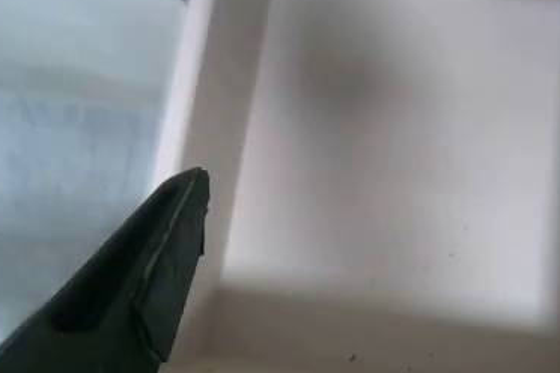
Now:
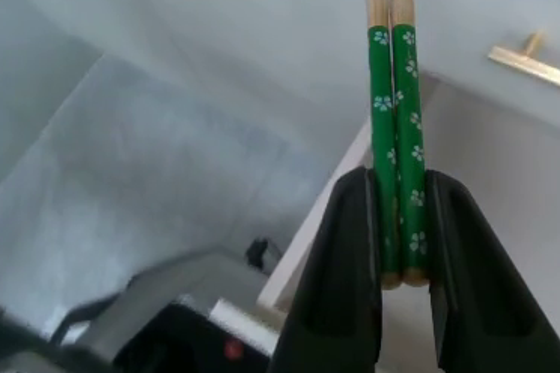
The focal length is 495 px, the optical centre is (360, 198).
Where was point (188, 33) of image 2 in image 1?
out of view
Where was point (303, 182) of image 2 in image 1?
hidden
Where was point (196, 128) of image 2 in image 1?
[15, 130]
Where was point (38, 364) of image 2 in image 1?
out of view
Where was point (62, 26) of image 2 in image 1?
out of view
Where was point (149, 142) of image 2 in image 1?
out of view
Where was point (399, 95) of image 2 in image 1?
moved
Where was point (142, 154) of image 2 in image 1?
out of view
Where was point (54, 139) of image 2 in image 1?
out of view
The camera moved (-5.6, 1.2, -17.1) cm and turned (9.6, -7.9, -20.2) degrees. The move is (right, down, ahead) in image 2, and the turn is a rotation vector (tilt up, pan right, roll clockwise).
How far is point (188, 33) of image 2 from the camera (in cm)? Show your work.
Same point in image 1: out of view, so can't triangulate
Depth ~ 75.0 cm
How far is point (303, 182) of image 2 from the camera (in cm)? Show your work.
Same point in image 1: hidden, so can't triangulate
Depth ~ 106.4 cm
